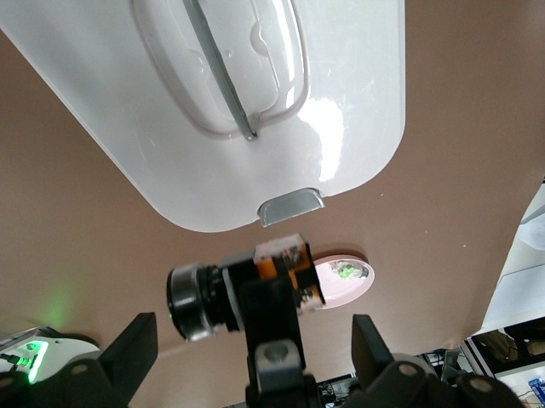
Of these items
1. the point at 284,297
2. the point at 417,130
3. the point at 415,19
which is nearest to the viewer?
the point at 284,297

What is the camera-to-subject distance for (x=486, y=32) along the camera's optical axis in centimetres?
38.8

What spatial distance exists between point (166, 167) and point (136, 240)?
0.312 meters

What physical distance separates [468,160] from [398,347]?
743mm

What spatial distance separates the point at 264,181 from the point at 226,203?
0.042 metres

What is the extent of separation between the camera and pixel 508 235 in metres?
0.702

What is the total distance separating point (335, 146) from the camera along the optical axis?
0.918 feet

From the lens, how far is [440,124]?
1.547 feet

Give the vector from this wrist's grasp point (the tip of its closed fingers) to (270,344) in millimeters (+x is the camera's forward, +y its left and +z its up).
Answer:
(-3, -8, -5)

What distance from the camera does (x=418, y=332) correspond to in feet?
3.250

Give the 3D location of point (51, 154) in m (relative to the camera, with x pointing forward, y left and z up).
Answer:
(0.408, 0.279, 0.067)

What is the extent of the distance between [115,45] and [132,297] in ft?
1.797

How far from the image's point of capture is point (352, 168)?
0.299 meters

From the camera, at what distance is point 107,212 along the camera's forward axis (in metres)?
0.487

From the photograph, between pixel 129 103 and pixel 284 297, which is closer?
pixel 284 297

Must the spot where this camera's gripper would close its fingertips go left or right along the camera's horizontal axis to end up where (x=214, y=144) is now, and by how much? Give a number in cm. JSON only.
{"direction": "left", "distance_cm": 3.8}

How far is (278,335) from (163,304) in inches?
22.58

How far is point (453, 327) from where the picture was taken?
1.009 meters

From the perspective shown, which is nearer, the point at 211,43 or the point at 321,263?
the point at 211,43

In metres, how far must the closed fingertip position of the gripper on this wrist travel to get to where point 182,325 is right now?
0.051

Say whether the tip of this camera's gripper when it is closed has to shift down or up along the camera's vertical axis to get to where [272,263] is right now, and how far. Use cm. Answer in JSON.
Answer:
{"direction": "up", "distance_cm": 2.9}

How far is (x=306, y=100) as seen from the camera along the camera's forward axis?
0.812 ft

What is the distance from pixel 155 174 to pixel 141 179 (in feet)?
0.042

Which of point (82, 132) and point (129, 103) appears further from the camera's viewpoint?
point (82, 132)

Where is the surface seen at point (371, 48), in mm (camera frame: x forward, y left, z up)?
(226, -67, 110)

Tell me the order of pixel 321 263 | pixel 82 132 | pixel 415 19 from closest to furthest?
pixel 415 19, pixel 82 132, pixel 321 263

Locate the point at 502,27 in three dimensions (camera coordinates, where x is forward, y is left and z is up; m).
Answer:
(0.387, -0.269, 0.213)
